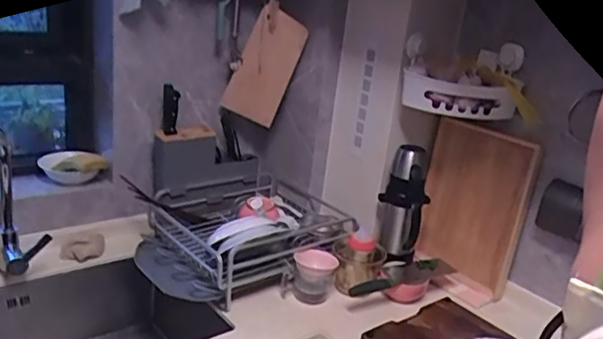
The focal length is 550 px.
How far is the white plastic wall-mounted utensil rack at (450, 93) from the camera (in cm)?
122.6
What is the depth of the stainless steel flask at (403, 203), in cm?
131.2
